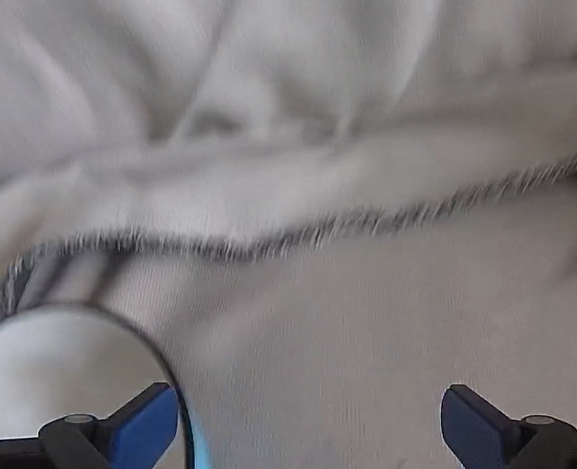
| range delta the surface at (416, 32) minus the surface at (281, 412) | 8.5 cm. |
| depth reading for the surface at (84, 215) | 28.7 cm. |
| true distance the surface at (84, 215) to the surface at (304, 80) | 15.9 cm. |
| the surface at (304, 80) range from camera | 32.7 cm. |
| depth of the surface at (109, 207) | 29.1 cm. |
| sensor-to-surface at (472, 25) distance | 30.7 cm. |
